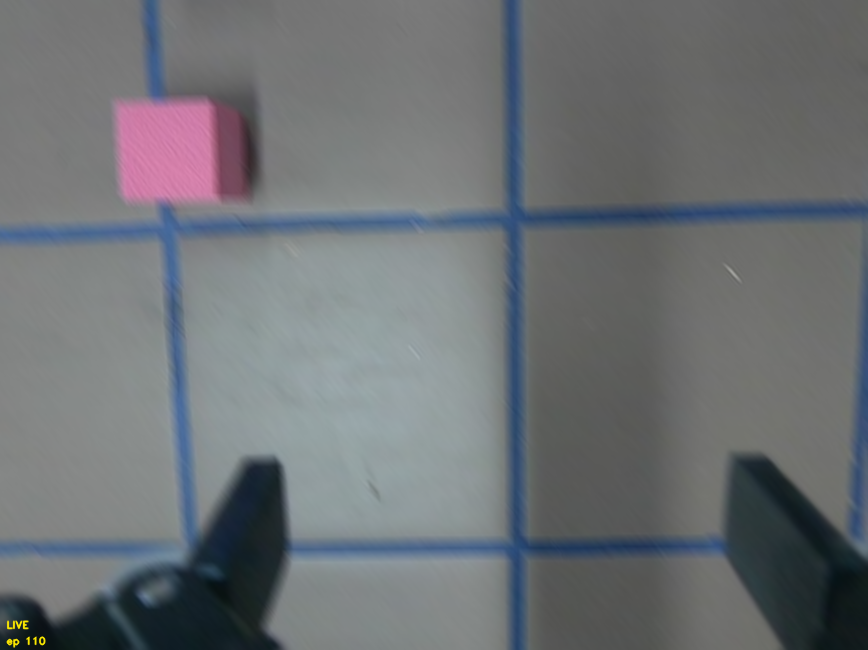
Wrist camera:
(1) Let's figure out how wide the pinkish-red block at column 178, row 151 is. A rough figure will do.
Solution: 8 centimetres
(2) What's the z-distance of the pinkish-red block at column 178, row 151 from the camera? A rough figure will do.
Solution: 44 centimetres
